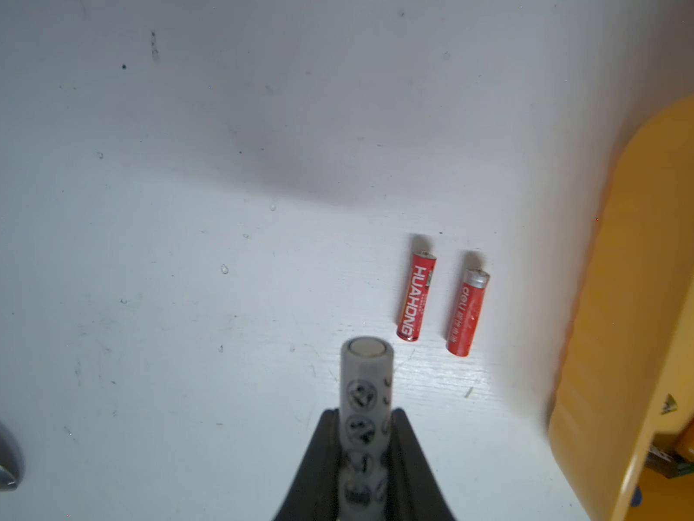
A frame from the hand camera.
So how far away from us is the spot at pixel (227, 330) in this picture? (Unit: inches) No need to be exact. 7 inches
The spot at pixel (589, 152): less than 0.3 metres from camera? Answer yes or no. yes
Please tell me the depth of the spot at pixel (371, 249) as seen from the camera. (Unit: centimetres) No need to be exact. 17 centimetres
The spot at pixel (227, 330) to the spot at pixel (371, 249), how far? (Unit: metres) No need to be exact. 0.10 metres
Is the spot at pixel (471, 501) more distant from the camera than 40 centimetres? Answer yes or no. no
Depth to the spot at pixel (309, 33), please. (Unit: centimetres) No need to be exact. 14 centimetres
